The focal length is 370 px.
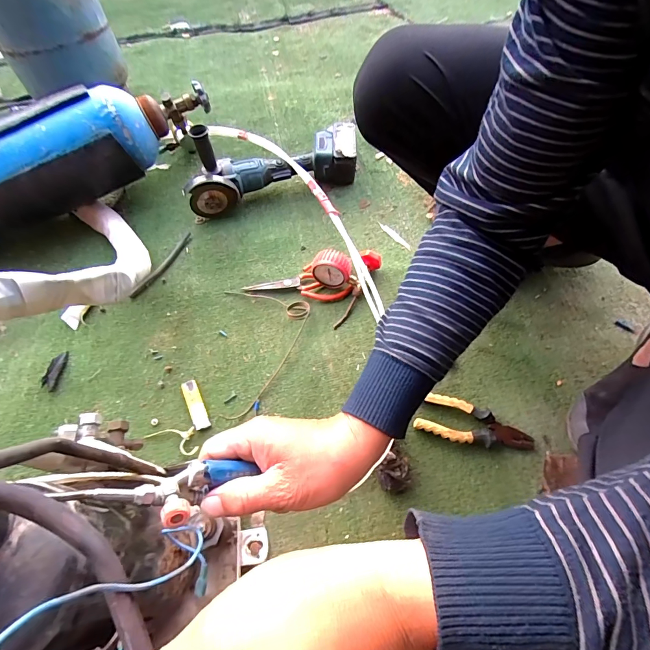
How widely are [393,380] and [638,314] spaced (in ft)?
1.96

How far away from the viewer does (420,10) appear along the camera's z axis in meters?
1.21

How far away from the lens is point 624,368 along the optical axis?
0.55 metres

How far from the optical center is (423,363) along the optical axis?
312 millimetres

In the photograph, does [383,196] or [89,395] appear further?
[383,196]

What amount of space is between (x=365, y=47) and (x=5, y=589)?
1.39 m

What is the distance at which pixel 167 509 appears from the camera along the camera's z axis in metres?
0.25

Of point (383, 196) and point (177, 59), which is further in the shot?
point (177, 59)

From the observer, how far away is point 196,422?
584 mm

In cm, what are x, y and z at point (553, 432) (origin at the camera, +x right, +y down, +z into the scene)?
(33.7, 15.8, 55.3)

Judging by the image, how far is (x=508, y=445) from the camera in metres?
0.54

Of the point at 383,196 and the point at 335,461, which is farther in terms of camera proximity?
the point at 383,196

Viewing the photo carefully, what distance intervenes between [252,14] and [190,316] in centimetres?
125.6

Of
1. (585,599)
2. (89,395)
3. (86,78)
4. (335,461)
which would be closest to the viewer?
(585,599)

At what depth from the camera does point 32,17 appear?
0.76 meters

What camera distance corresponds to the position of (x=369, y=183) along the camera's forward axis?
824 mm

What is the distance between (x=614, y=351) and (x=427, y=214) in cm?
41.6

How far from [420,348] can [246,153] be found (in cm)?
76.9

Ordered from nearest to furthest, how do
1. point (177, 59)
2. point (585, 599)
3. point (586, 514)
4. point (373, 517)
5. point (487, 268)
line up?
point (585, 599), point (586, 514), point (487, 268), point (373, 517), point (177, 59)

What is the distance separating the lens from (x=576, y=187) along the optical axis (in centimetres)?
28.1

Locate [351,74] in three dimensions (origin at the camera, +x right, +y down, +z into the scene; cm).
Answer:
(7.5, -70.4, 103.7)

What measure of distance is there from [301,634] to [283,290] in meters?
0.56

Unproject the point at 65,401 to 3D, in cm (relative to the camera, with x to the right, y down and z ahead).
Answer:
(-42.4, 12.5, 61.3)
